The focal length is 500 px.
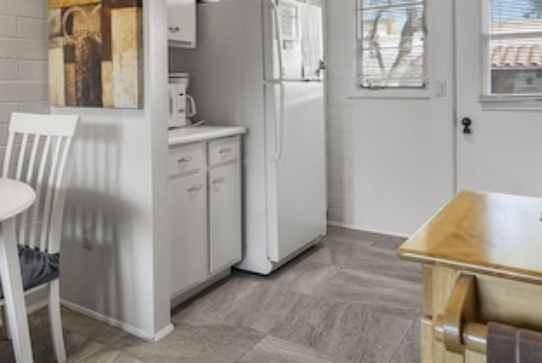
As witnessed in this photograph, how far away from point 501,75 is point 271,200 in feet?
6.29

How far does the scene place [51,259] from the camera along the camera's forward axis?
205 centimetres

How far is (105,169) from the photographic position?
8.13 feet

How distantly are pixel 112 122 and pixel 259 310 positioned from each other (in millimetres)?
1311

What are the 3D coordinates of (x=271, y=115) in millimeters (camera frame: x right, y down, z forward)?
(-8, -422, 3161)

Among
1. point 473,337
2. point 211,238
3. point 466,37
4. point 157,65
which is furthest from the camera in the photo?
point 466,37

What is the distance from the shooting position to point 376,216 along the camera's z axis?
14.4 ft

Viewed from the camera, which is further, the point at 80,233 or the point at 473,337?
the point at 80,233

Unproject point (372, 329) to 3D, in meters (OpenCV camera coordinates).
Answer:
(0.48, 0.72, 2.78)

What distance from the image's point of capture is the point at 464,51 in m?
3.88

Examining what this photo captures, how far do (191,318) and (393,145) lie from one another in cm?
228

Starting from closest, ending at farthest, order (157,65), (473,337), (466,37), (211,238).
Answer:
(473,337) → (157,65) → (211,238) → (466,37)

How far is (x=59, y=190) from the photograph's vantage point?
204cm

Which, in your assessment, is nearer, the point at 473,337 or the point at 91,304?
the point at 473,337

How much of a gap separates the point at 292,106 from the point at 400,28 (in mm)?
1327

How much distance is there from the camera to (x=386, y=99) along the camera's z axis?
4.19m

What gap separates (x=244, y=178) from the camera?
331 cm

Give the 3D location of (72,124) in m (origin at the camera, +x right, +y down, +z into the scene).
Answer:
(-0.87, -0.25, 2.06)

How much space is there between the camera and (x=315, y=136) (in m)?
3.76

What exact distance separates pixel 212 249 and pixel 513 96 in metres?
2.38

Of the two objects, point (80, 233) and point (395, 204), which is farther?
point (395, 204)

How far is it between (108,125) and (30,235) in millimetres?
651

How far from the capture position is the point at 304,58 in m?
3.47
